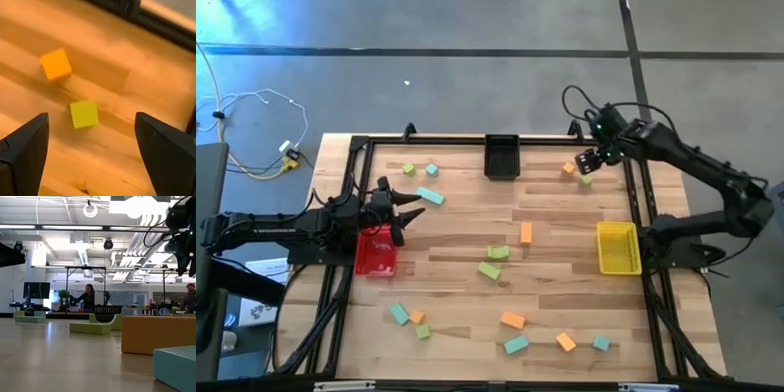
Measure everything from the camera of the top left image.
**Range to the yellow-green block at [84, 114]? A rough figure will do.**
approximately 24 centimetres

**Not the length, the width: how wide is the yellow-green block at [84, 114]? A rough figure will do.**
approximately 3 centimetres

